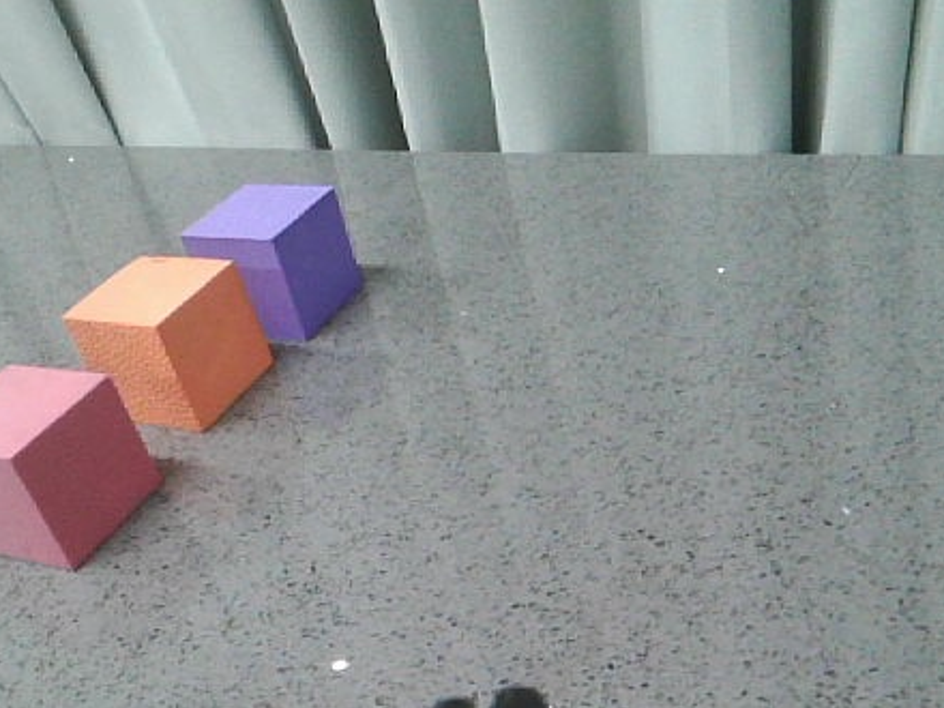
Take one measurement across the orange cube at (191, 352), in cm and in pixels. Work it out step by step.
Real span ≈ 8.5 cm
Endpoints: (121, 269), (233, 402)
Span in the image = √((233 − 121)² + (402 − 269)²) = 174 px
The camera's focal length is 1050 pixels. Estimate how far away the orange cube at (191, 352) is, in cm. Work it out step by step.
Distance from the camera = focal length × real span / span in the image = 1050 × 8.5 / 174 = 51.3 cm
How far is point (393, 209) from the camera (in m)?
0.67
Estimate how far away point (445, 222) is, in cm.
63.8
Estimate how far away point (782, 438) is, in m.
0.42
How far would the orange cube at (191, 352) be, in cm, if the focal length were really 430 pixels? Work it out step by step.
Distance from the camera = focal length × real span / span in the image = 430 × 8.5 / 174 = 21.0 cm
